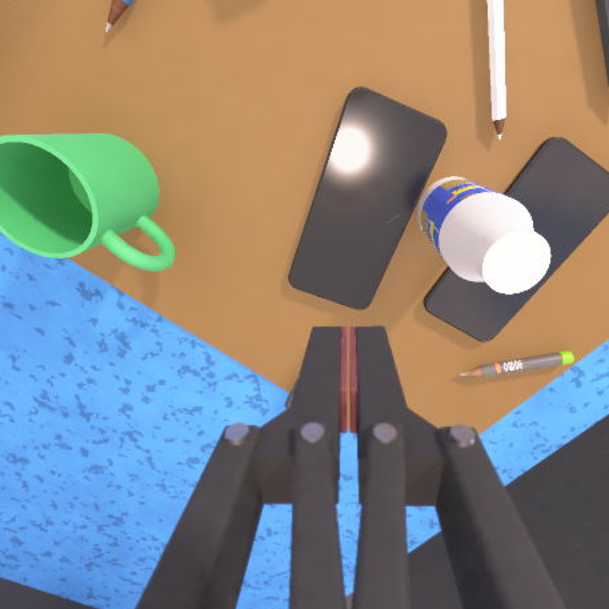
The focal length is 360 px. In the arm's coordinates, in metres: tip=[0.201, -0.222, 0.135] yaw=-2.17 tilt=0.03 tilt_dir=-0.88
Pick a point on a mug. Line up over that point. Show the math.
Mug: pixel (60, 203)
Where the gripper would land: (346, 223)
Error right in the image ≈ -0.198 m
Error up in the image ≈ 0.020 m
Image right, in the arm's axes = (cos(yaw), sin(yaw)) = (cos(-2.17), sin(-2.17)) = (-0.564, -0.826)
Image up, in the arm's axes = (-sin(yaw), cos(yaw)) = (0.826, -0.564)
Move = error right × image right + error up × image up = -0.198 × (-0.564, -0.826) + 0.020 × (0.826, -0.564) = (0.128, 0.152) m
Goal = tip + move = (0.201, -0.222) + (0.128, 0.152) = (0.329, -0.070) m
Length of the move = √(0.128² + 0.152²) = 0.199 m
Lined up before moving (within 0.02 m)? 0.199 ≥ 0.02, so no
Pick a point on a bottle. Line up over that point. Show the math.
Bottle: pixel (483, 235)
Where the gripper would land: (346, 223)
Error right in the image ≈ 0.066 m
Error up in the image ≈ 0.015 m (measured in the arm's xy plane; from this camera angle, the point appears below the landing spot)
Image right, in the arm's axes = (cos(yaw), sin(yaw)) = (cos(-2.17), sin(-2.17)) = (-0.564, -0.826)
Image up, in the arm's axes = (-sin(yaw), cos(yaw)) = (0.826, -0.564)
Move = error right × image right + error up × image up = 0.066 × (-0.564, -0.826) + 0.015 × (0.826, -0.564) = (-0.025, -0.063) m
Goal = tip + move = (0.201, -0.222) + (-0.025, -0.063) = (0.176, -0.285) m
Length of the move = √((-0.025)² + (-0.063)²) = 0.068 m
Lined up before moving (within 0.02 m)? 0.068 ≥ 0.02, so no
